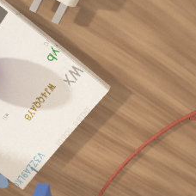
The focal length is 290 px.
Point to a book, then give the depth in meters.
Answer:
[17,59], 0.245 meters

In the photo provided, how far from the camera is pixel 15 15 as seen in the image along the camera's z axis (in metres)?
0.232

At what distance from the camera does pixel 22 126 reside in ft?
0.874

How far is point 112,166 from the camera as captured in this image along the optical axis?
11.03 inches

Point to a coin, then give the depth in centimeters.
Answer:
(1,180), 30.4 centimeters

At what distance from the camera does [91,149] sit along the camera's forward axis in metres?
0.277

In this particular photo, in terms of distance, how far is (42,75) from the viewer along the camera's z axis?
9.71 inches

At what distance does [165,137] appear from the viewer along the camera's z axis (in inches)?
10.31
